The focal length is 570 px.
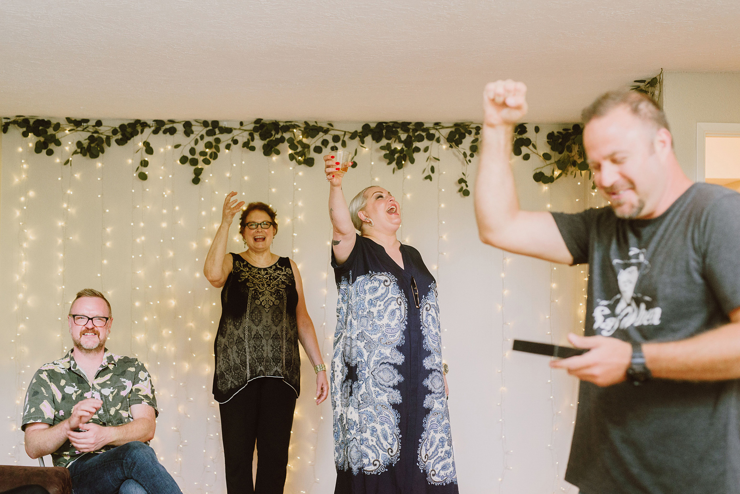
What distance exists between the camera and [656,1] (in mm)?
2070

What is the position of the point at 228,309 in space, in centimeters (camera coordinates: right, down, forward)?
(-74, 32, 299)

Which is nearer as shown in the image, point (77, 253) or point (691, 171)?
point (691, 171)

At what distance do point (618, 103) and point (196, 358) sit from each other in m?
3.07

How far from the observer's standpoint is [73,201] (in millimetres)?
3561

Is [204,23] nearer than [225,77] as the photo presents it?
Yes

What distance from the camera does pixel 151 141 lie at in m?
3.59

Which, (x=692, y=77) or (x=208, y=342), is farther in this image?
(x=208, y=342)

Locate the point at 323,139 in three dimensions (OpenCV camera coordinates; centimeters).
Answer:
(-29, -67, 358)

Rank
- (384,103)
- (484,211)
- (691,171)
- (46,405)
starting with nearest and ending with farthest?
(484,211) < (46,405) < (691,171) < (384,103)

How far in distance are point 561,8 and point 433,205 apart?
1649 millimetres

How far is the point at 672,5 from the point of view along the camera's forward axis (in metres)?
2.10

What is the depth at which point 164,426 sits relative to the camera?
347 centimetres

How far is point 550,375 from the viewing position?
3.55m

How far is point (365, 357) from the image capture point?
225 centimetres

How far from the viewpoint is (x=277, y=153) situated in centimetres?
359

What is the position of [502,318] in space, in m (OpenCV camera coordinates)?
(0.83, 0.45, 3.57)

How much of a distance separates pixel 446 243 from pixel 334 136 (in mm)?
967

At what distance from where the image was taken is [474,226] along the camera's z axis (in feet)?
11.9

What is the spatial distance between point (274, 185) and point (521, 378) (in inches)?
76.6

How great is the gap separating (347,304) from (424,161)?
1546 mm

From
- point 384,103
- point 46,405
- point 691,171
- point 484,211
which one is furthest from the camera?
point 384,103

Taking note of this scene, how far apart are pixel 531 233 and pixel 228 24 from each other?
1648mm
